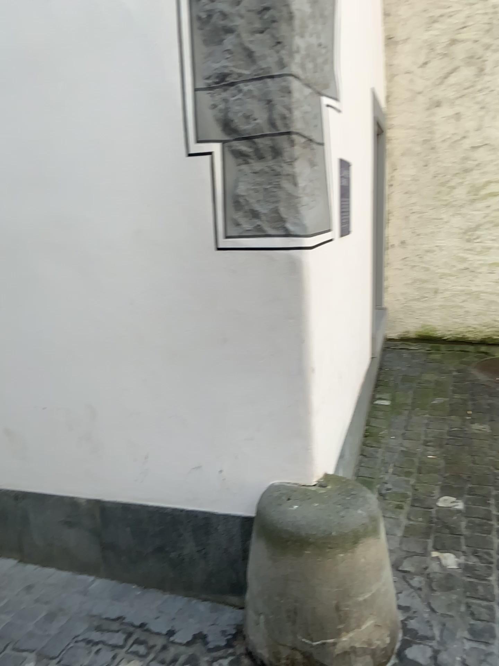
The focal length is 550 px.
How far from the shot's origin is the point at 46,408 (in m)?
2.12

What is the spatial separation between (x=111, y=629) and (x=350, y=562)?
900 mm

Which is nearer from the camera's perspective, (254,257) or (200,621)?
(254,257)

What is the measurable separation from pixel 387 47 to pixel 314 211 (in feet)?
10.9

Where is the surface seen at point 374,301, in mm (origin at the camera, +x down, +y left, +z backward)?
(-205, -867, -3885)

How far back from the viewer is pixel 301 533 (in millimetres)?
1508

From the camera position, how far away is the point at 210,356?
1769 millimetres

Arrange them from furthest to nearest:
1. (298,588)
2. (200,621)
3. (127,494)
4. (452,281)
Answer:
(452,281) > (127,494) > (200,621) > (298,588)

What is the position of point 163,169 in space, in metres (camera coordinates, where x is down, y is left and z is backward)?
(-0.49, 0.27, -1.69)

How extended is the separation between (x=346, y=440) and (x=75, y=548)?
130 centimetres

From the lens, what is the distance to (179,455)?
1889 mm

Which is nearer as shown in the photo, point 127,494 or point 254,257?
point 254,257

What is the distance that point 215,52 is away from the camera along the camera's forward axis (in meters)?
1.56

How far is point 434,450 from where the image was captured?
9.20 ft

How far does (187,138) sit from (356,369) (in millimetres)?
1237

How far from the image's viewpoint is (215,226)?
1.66 m

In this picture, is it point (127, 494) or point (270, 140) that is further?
point (127, 494)

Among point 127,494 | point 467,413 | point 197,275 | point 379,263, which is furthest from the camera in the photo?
point 379,263

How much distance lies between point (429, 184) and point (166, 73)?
127 inches

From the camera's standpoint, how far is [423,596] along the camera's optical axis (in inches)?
72.2

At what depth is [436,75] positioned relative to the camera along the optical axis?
4215mm

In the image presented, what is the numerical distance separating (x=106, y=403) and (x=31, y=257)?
59 cm

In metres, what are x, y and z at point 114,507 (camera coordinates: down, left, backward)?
(0.66, 0.51, -2.06)
